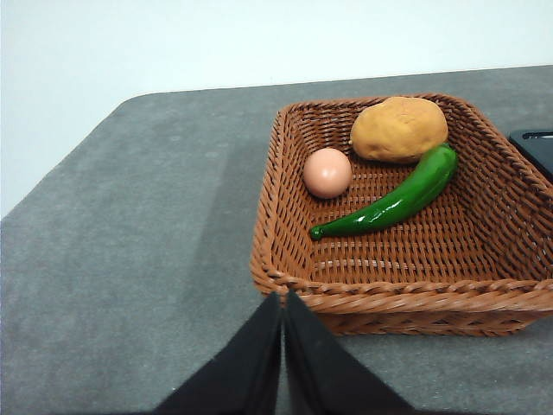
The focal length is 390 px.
Could you check which is nearer to the camera, the green pepper or the orange-yellow fruit at [399, 129]?
Answer:
The green pepper
Give your best guess for how wide the pale pink fruit at [328, 172] is. Use inches.
Answer:
About 1.7 inches
The orange-yellow fruit at [399, 129] — real length (inches)?
Answer:
About 3.6 inches
How far into the scene is the pale pink fruit at [328, 172], counting from the camera (inches)?
Answer:
About 13.2 inches
For a two-finger grasp, how wide is the orange-yellow fruit at [399, 129] (inches)?
Answer:
About 2.5 inches
distance camera the wicker basket
Use inches.
Answer:
About 11.3 inches
